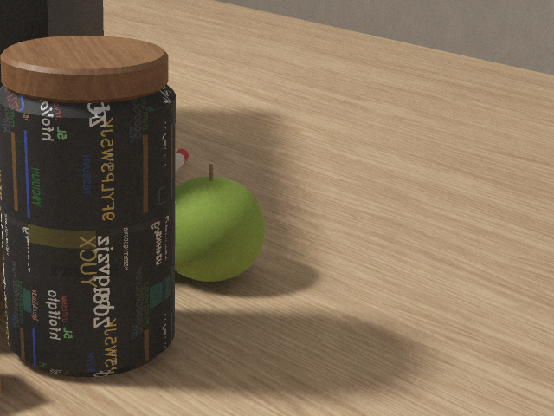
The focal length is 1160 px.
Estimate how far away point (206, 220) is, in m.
0.619
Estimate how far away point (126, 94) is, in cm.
50.0
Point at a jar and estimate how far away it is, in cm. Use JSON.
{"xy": [87, 203], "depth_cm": 50.6}
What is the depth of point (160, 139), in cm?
51.8
